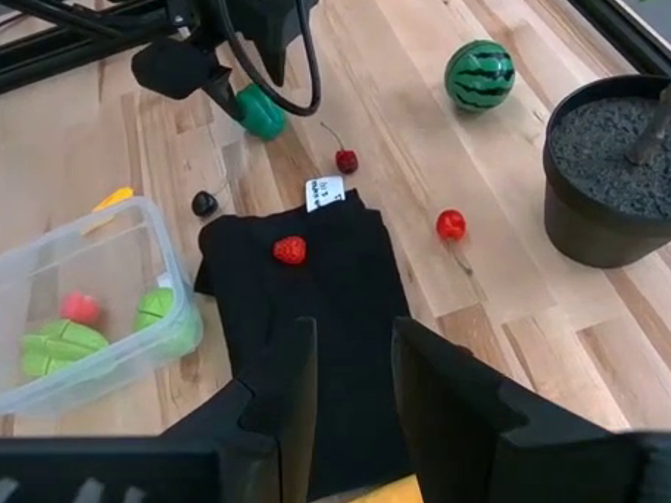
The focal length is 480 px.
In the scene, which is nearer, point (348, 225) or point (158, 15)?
point (348, 225)

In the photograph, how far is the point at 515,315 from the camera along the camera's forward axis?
1.204ft

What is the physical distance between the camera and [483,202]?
0.420 meters

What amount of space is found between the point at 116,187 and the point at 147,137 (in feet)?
0.231

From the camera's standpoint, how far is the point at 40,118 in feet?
1.857

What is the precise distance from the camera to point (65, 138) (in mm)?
539

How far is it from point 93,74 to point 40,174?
162 millimetres

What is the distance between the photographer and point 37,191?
504 mm

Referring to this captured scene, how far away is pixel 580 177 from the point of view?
0.321m

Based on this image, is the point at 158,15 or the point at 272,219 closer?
the point at 272,219

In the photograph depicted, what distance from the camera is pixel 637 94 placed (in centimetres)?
34.6

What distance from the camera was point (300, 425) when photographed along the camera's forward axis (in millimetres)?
74

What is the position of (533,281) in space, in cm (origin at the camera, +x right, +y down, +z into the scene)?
(15.5, 2.4, 37.8)

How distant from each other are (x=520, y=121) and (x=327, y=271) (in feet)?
0.781

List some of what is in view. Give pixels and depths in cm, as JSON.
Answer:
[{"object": "small red strawberry", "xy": [290, 250], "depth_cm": 39.7}]

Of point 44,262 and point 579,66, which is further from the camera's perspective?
point 579,66

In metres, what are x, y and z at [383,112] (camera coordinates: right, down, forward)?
(0.048, -0.142, 0.489)

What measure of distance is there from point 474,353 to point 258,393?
1.032ft
